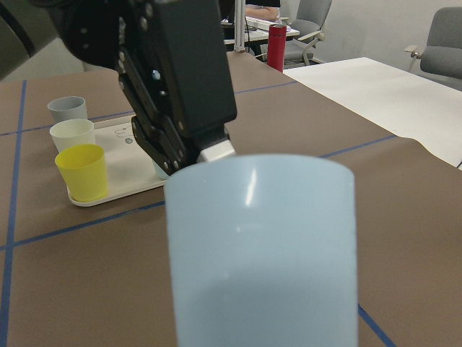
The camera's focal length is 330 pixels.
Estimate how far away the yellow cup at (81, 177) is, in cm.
55.8
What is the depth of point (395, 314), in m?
0.41
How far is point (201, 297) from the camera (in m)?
0.10
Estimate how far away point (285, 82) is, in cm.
107.7
